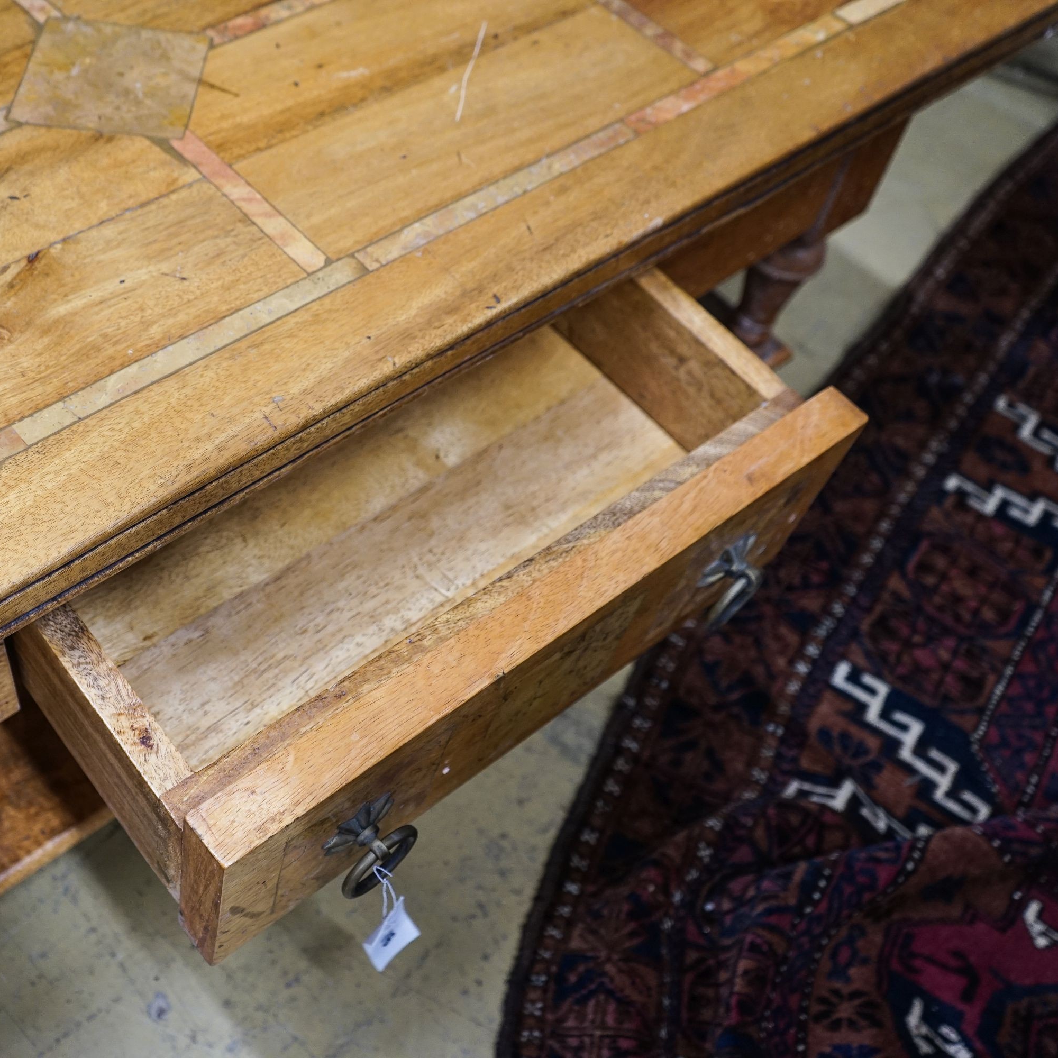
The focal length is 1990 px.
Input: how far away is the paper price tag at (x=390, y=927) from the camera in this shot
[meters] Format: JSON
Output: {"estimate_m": 1.160}
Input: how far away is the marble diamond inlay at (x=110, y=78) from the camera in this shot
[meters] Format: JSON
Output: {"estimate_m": 1.193}
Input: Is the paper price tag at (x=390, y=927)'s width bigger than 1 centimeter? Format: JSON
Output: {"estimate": true}
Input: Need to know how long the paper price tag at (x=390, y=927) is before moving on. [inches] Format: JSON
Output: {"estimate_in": 2.2}
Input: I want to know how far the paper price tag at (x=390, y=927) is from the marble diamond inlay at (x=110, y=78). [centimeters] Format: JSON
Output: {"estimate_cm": 53.0}
